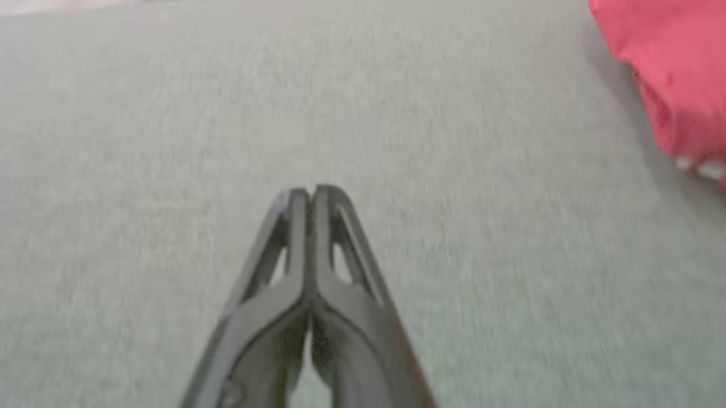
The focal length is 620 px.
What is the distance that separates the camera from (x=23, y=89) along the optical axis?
1.027ft

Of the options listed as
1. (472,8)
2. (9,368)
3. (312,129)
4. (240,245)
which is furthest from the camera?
(472,8)

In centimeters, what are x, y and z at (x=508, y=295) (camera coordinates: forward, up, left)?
(19.9, -2.8, -4.5)

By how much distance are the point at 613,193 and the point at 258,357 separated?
0.189 m

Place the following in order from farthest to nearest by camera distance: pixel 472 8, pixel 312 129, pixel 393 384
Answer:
pixel 472 8
pixel 312 129
pixel 393 384

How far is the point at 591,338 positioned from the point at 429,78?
0.150 meters

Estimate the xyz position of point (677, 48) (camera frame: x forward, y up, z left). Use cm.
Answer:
(25.1, 6.2, -12.4)

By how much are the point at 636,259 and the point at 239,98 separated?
0.180m

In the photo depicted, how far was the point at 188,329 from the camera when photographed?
0.632 ft

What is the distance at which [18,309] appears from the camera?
0.200 meters

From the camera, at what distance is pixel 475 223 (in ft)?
0.722

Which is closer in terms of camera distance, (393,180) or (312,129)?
(393,180)

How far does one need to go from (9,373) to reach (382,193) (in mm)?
138

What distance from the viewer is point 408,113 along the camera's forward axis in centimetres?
27.1

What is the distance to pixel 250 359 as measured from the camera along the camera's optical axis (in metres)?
0.072

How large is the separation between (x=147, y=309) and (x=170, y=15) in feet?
0.858

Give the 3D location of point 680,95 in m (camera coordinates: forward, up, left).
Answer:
(0.219, 0.038, -0.109)

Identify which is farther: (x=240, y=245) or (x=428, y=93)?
(x=428, y=93)

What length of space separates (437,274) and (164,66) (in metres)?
0.198

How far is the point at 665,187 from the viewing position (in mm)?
232

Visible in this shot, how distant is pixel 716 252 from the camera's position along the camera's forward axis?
20.9 centimetres

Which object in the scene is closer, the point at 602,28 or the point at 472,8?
the point at 602,28

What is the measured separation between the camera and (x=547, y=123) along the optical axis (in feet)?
0.865
